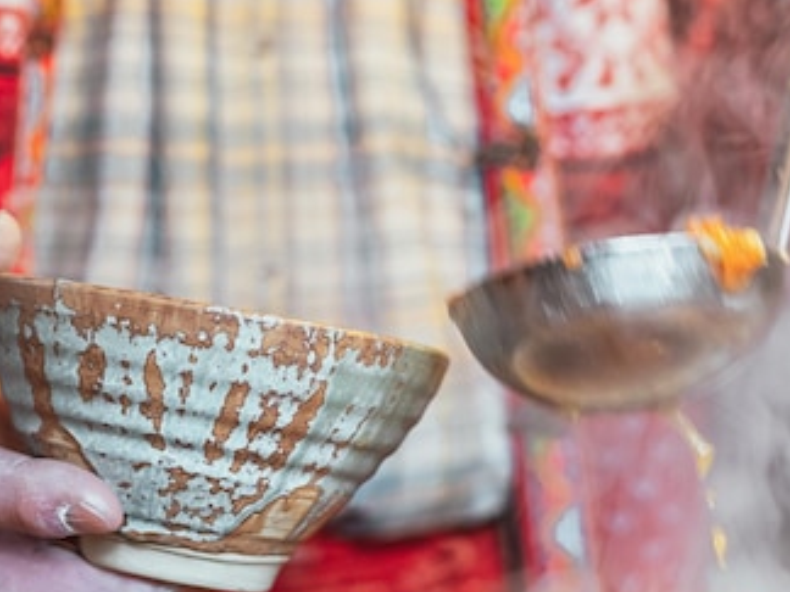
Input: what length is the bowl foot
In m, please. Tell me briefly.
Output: Somewhere around 0.058 m.
